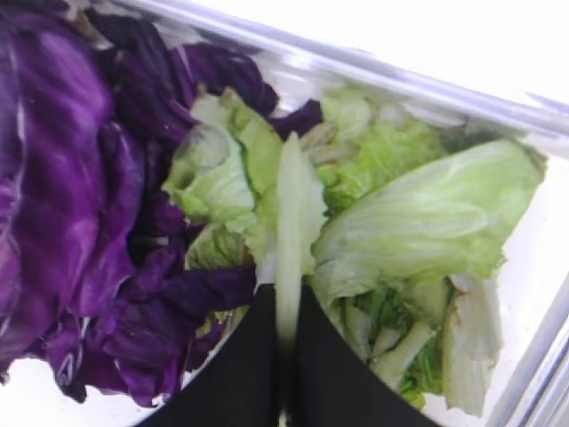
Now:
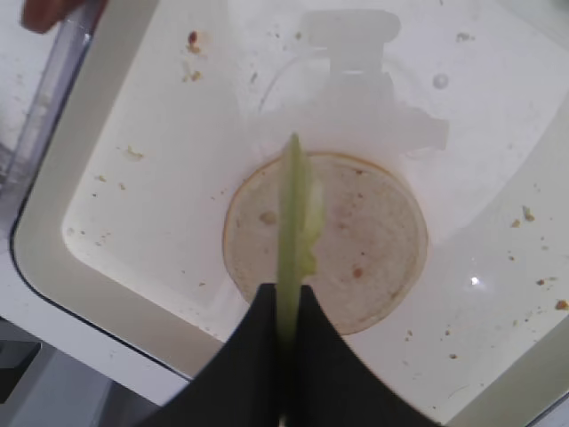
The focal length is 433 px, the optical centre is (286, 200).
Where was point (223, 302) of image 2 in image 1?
out of view
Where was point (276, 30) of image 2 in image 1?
out of view
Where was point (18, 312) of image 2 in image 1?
out of view
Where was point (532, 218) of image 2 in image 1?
out of view
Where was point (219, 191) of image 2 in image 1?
out of view
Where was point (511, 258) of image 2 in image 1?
out of view
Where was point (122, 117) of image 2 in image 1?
out of view
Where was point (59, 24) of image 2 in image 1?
out of view
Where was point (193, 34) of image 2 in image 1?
out of view
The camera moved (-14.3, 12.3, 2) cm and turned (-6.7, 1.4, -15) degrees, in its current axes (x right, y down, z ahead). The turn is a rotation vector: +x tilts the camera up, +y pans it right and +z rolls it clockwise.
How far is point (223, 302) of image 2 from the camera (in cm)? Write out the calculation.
Same point in image 1: out of view, so can't triangulate
Depth ≈ 23.1 cm
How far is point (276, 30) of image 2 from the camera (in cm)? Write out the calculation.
Same point in image 1: out of view, so can't triangulate
Depth ≈ 18.0 cm
